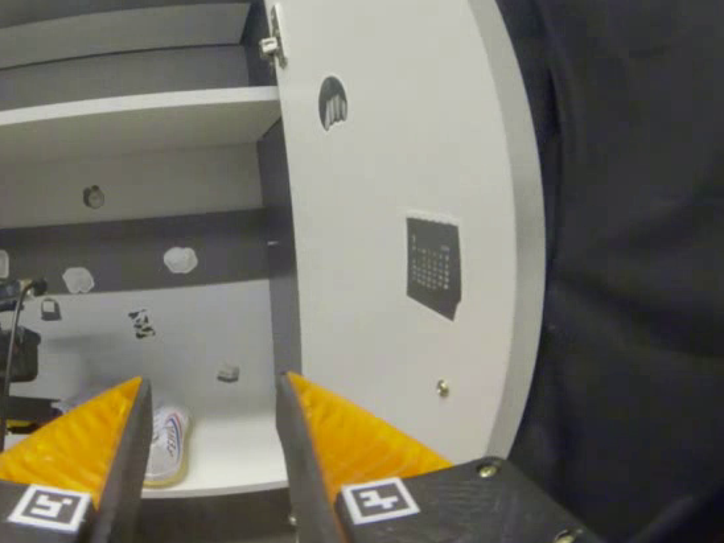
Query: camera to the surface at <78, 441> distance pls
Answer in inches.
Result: 3.5 inches
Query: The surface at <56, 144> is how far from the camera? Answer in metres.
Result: 0.366 metres
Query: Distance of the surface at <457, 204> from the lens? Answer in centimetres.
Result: 14.9 centimetres
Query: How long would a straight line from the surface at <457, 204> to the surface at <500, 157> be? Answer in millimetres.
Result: 29 millimetres
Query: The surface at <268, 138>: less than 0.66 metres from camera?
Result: yes
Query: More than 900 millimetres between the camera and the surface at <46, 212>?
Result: no
